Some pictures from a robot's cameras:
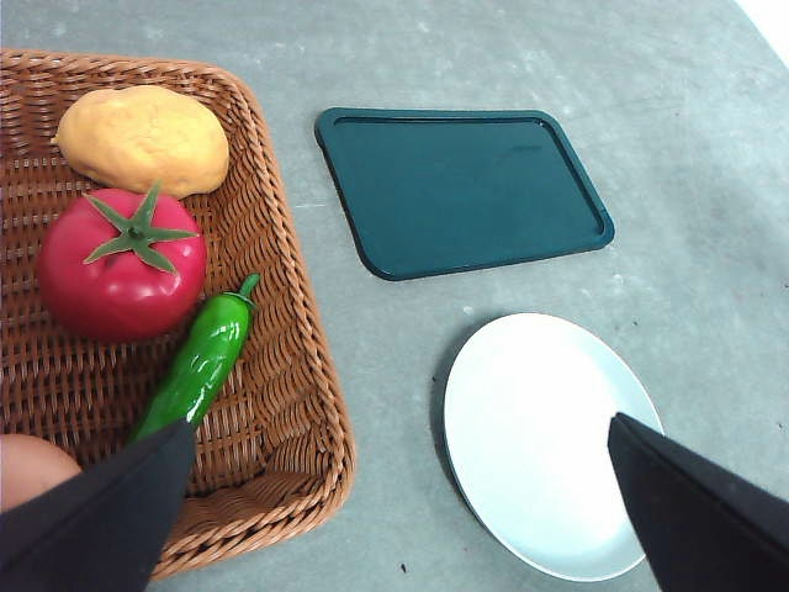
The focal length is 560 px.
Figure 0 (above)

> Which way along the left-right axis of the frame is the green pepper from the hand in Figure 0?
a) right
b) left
b
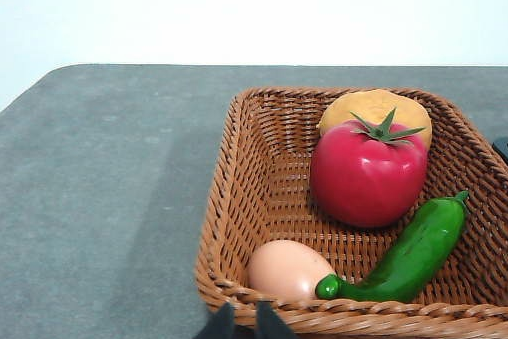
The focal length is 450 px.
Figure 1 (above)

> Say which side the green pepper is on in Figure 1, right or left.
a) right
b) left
a
